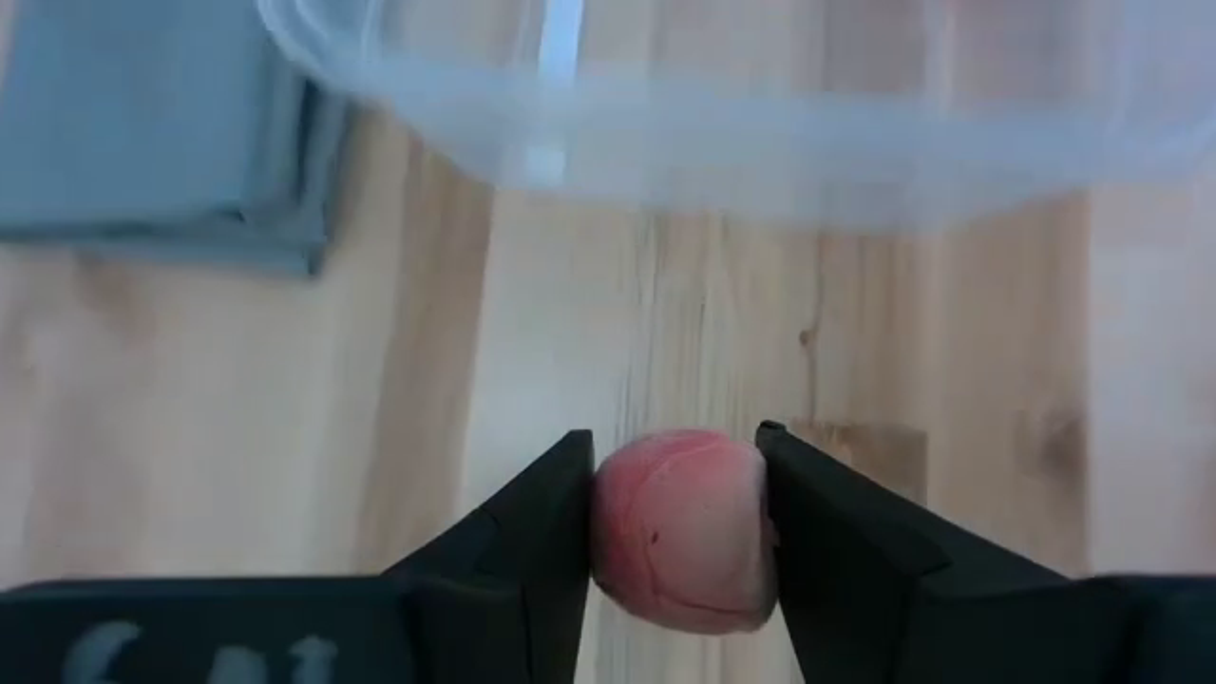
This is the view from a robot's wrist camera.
How much jaw opening does the small pink-red fruit require? Reply in plain English. The estimated width of the small pink-red fruit is 0.026 meters.
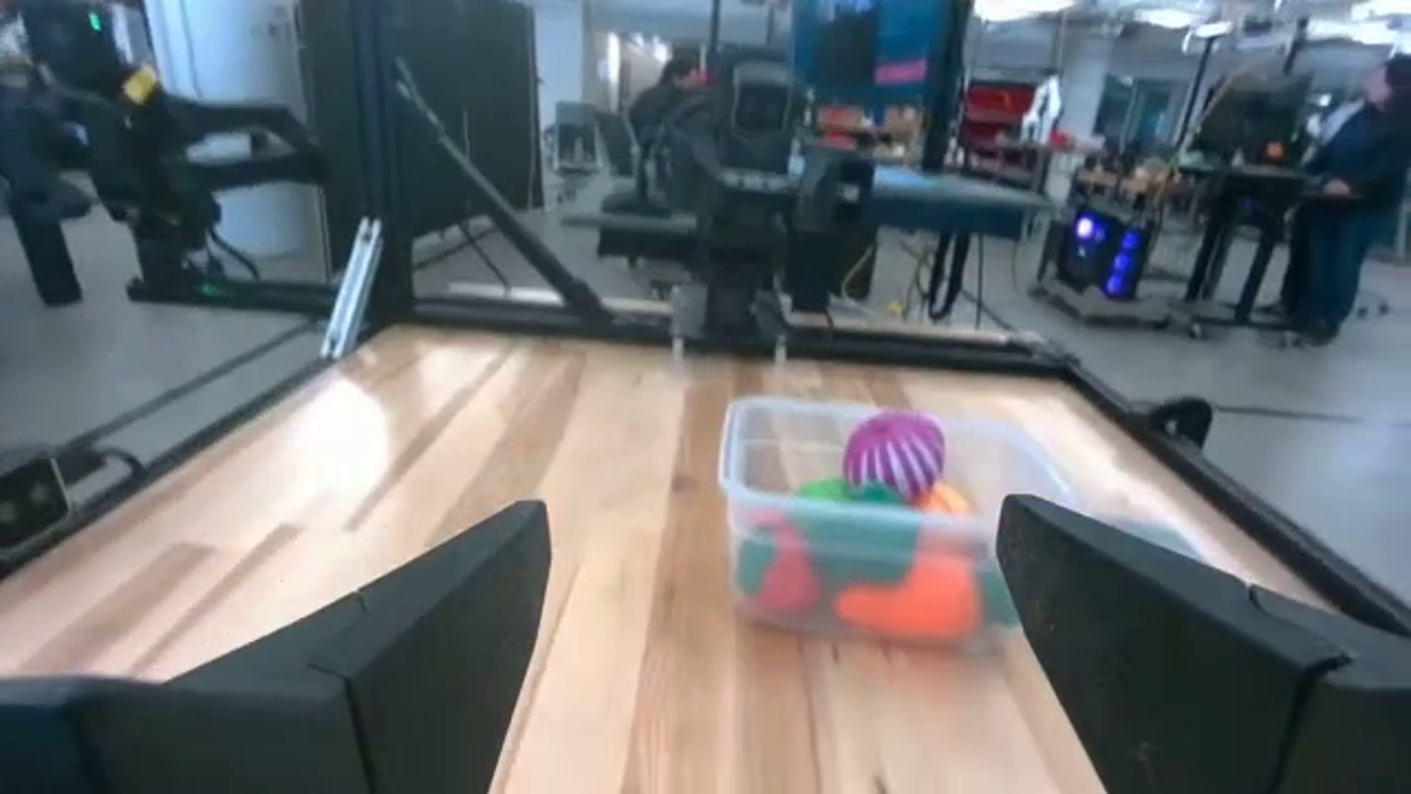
How much jaw opening does the spiky purple ball require? Reply in plain English. The estimated width of the spiky purple ball is 0.052 meters.
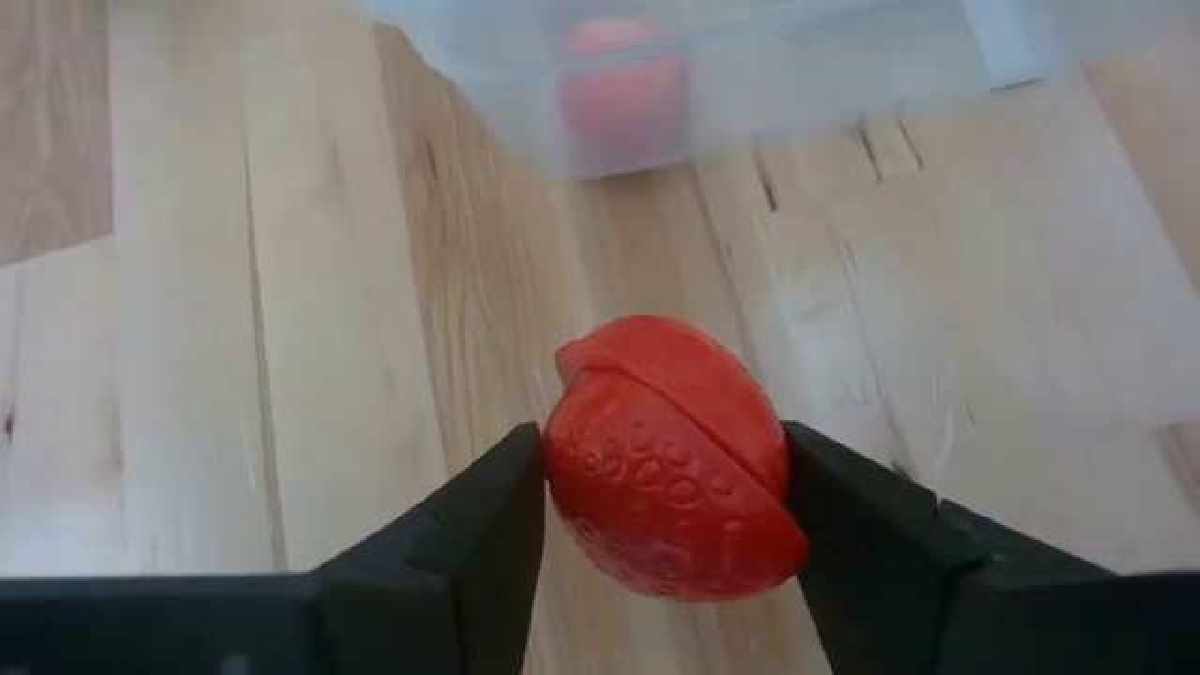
How much jaw opening does the strawberry require? Reply in plain English. The estimated width of the strawberry is 0.037 meters.
